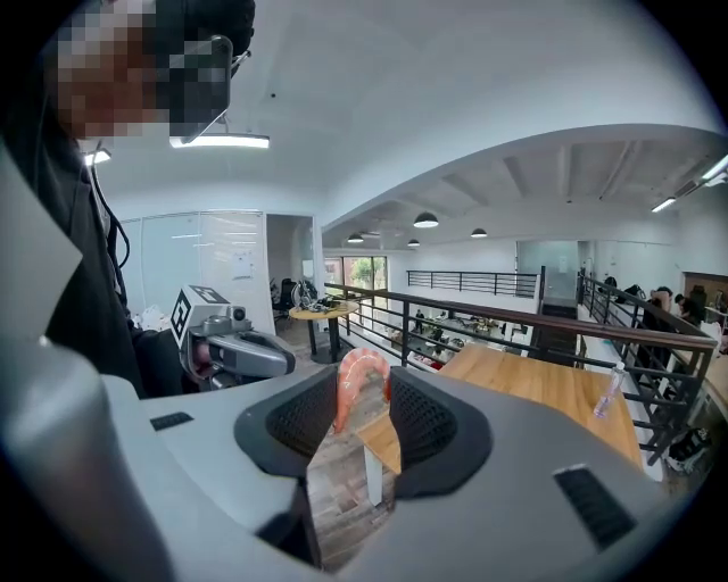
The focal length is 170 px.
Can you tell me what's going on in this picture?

A gripper holds a curled pinkish-orange item in an upper-level workspace with railings and wooden tables, while a person with a blurred face stands at the left.

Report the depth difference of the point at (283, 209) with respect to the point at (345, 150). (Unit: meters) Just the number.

0.34

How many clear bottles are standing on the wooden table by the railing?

Just one.

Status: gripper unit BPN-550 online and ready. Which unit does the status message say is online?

The status message says unit BPN-550 is online.

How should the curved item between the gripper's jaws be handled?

Gently, without squeezing too hard.

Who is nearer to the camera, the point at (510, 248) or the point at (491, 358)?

point at (491, 358)

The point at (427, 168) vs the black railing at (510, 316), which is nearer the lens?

black railing at (510, 316)

